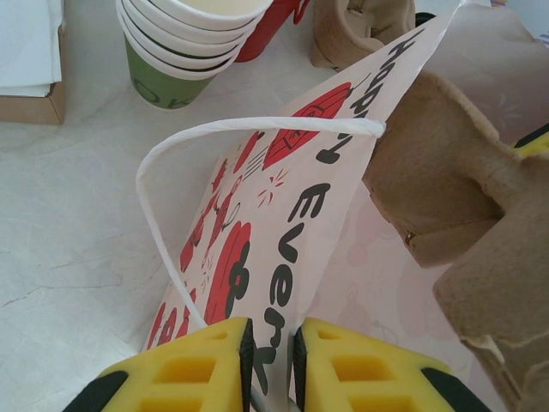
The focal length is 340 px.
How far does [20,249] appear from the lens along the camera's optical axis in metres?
0.272

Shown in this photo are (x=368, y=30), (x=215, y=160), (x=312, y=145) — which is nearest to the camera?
(x=312, y=145)

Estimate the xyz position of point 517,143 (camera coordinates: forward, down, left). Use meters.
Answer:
(0.146, -0.028, -0.108)

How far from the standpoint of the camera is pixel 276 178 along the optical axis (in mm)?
143

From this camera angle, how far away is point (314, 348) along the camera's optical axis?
0.071 metres

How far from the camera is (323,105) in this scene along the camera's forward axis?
147 millimetres

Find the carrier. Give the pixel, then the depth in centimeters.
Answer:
[446,189], 12.5 centimeters

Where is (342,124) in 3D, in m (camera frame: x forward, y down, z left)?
(0.101, -0.025, -0.022)

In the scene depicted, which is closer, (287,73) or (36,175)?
(36,175)

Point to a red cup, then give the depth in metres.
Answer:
[273, 26], 0.326 metres

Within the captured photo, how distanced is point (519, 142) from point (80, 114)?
1.067 ft

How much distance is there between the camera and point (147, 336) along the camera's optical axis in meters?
0.302

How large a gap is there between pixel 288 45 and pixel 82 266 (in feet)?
1.073

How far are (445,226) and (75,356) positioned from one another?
29.9cm

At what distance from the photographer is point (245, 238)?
142 mm

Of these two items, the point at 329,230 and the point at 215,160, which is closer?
the point at 329,230

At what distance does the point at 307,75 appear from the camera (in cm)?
41.0

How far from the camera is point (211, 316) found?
140mm

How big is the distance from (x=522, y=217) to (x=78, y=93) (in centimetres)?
33.9

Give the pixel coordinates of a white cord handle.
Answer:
(144,169)
